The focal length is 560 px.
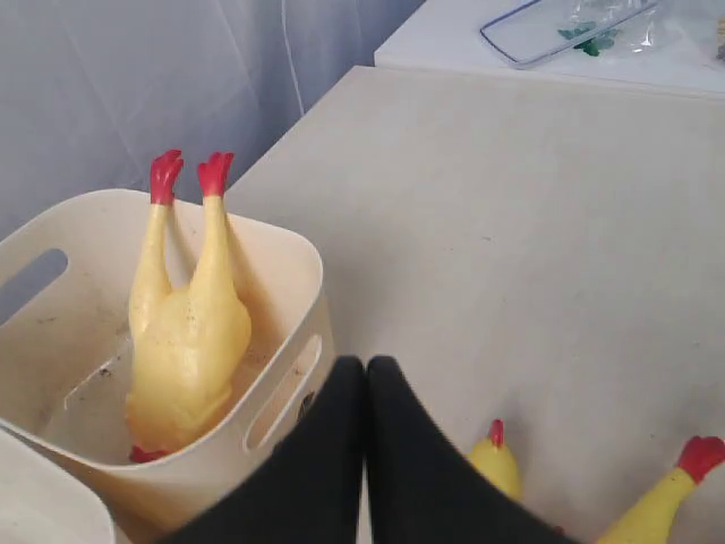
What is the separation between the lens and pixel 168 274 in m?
0.409

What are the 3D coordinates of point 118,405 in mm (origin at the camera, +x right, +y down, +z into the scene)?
(-199, 130, 461)

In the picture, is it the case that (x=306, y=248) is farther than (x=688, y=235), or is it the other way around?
(x=688, y=235)

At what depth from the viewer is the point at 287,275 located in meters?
0.396

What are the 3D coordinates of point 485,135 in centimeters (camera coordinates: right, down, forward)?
(15.5, -13.8, 69.5)

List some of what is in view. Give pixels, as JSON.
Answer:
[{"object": "clear tray", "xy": [566, 23]}]

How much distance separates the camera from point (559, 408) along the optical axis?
41.2cm

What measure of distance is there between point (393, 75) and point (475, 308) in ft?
1.575

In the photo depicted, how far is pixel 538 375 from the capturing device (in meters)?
0.434

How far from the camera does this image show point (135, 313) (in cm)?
39.6

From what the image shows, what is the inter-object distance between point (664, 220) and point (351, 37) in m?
0.660

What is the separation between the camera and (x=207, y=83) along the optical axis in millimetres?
751

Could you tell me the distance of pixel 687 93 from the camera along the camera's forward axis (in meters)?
0.707

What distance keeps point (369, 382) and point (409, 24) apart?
936 millimetres

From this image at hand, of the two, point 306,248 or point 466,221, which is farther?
point 466,221

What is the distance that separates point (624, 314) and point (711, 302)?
0.237 feet

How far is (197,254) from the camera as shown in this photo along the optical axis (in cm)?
42.3

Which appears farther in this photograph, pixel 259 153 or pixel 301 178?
pixel 259 153
